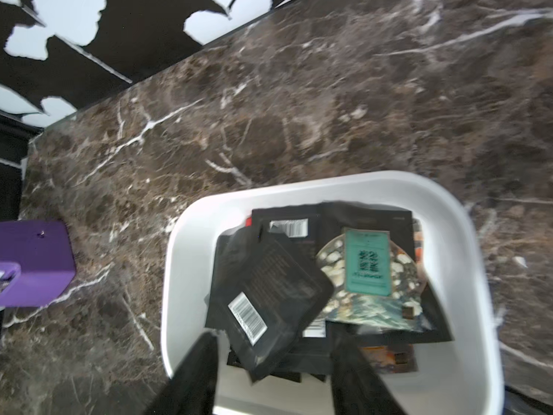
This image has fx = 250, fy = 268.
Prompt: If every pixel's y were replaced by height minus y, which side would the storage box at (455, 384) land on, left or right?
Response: Right

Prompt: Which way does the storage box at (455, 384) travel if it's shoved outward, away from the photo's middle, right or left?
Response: Right

